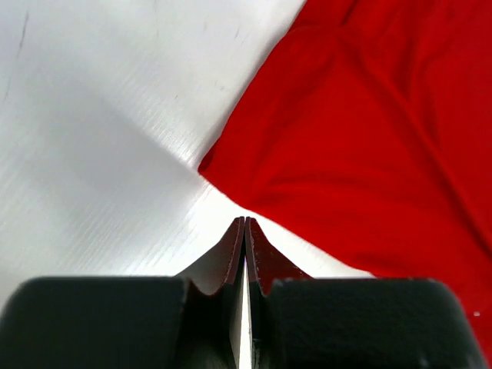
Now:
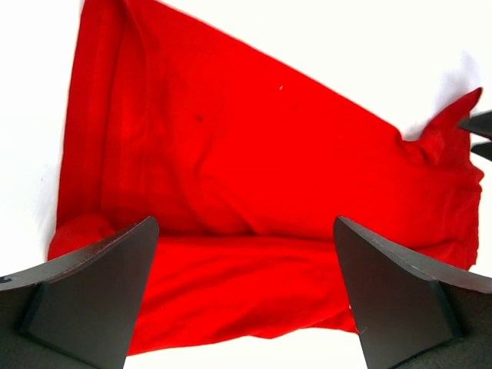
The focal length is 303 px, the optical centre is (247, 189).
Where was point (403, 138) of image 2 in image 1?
out of view
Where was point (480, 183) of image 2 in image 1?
out of view
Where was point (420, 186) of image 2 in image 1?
out of view
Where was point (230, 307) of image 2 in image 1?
hidden
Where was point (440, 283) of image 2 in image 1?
on the gripper
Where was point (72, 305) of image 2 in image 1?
on the gripper
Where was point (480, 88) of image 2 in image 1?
out of view
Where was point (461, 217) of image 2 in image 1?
out of view
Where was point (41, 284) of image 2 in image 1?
on the gripper
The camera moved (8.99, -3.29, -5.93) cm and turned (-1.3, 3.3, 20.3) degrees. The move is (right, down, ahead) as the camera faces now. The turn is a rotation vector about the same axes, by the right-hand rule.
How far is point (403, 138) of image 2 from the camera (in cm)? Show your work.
In image 1: out of view, so can't triangulate
Depth ≈ 40.4 cm
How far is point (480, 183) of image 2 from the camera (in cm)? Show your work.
In image 1: out of view, so can't triangulate
Depth ≈ 49.2 cm
